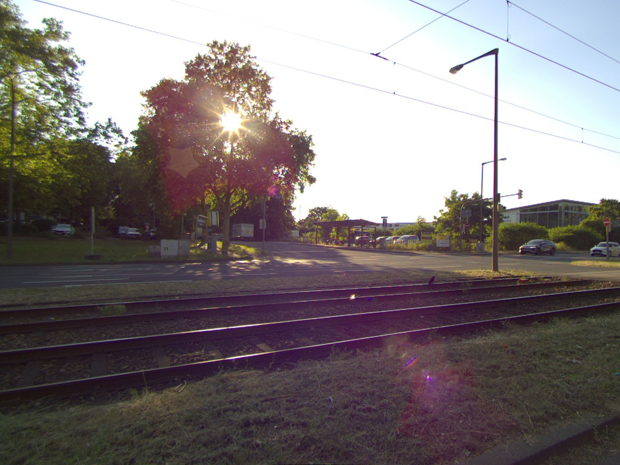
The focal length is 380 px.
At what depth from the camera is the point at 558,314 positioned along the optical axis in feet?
25.3

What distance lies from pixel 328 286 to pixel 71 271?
1128cm

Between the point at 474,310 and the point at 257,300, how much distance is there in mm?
5019

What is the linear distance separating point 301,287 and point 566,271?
1281cm

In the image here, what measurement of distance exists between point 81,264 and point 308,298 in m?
16.8

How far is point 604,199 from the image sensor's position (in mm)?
64910

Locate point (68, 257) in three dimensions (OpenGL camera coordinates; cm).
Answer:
(-1455, -145, -2326)

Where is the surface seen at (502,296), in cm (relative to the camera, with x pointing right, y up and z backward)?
(478, -153, -935)

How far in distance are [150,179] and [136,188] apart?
10074mm

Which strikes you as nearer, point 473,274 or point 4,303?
point 4,303

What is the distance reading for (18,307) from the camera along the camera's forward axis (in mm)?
7496

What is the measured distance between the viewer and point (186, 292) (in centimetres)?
966

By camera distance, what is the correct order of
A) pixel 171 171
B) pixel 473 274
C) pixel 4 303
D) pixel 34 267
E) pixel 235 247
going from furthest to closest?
pixel 235 247 → pixel 171 171 → pixel 34 267 → pixel 473 274 → pixel 4 303

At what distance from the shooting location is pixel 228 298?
933 cm

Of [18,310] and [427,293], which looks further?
[427,293]

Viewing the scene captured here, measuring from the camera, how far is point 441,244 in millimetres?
44698

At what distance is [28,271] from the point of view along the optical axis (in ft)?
52.4

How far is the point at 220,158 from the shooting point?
131ft

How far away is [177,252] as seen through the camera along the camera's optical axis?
2746cm

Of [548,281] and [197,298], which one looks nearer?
[197,298]

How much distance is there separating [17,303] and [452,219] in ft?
152

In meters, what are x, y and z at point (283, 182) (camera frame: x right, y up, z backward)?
(-2.89, 5.24, -41.43)

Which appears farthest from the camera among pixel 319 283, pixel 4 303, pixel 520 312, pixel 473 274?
pixel 473 274
